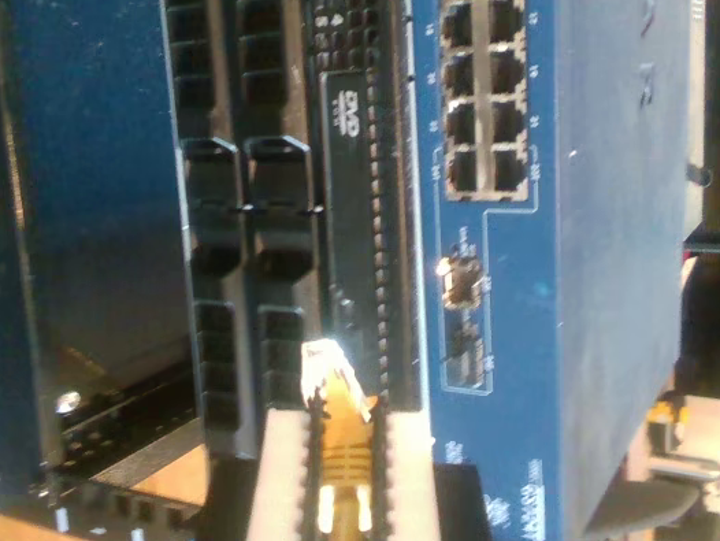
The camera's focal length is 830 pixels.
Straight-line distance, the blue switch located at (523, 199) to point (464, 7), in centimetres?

Approx. 5.8 cm.

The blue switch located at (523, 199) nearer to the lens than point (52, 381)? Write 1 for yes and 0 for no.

1

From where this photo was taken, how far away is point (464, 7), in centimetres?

Approx. 24.2 cm.

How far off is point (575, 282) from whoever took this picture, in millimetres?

Approx. 261 mm.

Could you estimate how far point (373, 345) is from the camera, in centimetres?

Approx. 26.9 cm.

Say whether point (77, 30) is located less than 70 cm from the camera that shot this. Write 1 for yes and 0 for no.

1

